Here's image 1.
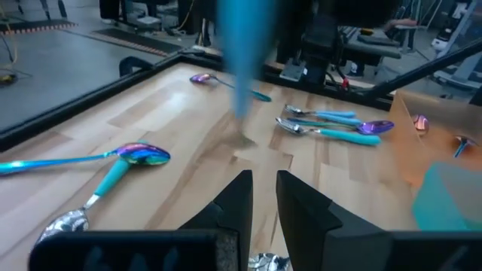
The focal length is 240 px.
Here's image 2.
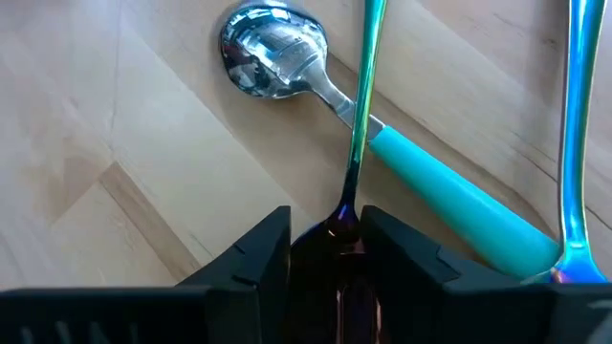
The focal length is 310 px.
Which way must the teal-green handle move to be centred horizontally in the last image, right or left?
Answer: left
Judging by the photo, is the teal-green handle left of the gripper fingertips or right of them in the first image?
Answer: left
